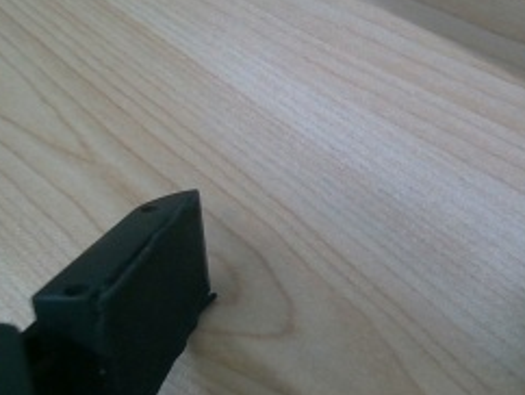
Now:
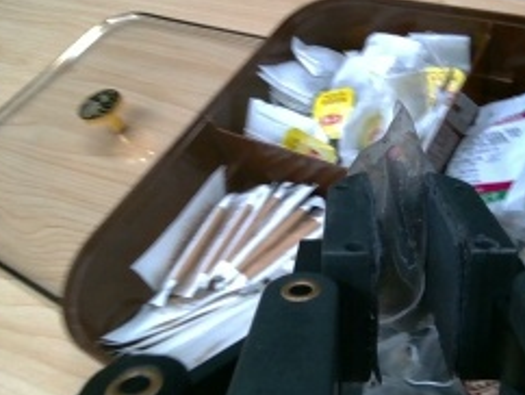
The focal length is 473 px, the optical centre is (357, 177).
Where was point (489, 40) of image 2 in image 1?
out of view
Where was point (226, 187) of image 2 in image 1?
out of view
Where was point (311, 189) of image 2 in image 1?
out of view
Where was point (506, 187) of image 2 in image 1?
out of view
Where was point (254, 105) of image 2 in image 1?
out of view
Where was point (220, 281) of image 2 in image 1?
out of view
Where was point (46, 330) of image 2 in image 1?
out of view
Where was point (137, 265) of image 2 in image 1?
out of view
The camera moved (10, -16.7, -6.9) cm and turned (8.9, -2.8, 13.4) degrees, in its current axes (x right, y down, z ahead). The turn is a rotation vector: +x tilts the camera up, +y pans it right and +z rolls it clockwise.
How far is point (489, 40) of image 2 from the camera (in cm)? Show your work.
Match in image 1: out of view, so can't triangulate
Depth by eye: about 28.3 cm
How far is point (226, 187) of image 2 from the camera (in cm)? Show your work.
Match in image 1: out of view, so can't triangulate
Depth by eye: about 26.5 cm
